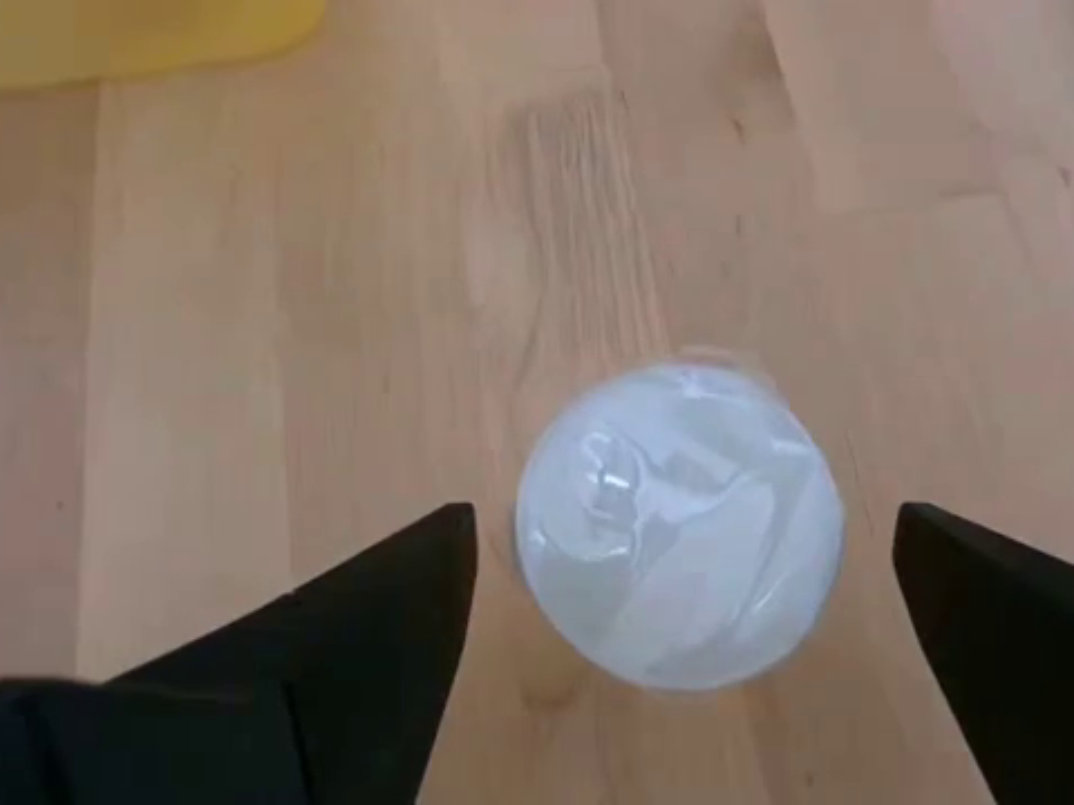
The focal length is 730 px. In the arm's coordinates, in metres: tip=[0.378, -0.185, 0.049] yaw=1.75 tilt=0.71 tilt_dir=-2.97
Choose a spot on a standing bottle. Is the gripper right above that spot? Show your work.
Standing bottle: pixel (681, 526)
Where the gripper would land: (684, 528)
Gap right in the picture ≈ -0.001 m
Gap up in the picture ≈ -0.002 m
Picture right, in the arm's axes = (cos(yaw), sin(yaw)) = (cos(1.75), sin(1.75)) = (-0.178, 0.984)
Picture up, in the arm's axes = (-sin(yaw), cos(yaw)) = (-0.984, -0.178)
Move = gap right * picture right + gap up * picture up = -0.001 * (-0.178, 0.984) + (-0.002) * (-0.984, -0.178) = (0.002, -0.001) m
Goal = tip + move = (0.378, -0.185) + (0.002, -0.001) = (0.380, -0.186) m
Length of the move = sqrt(0.002^2 + (-0.001)^2) = 0.002 m
Lined up (within 0.02 m)? 0.002 < 0.02, so yes
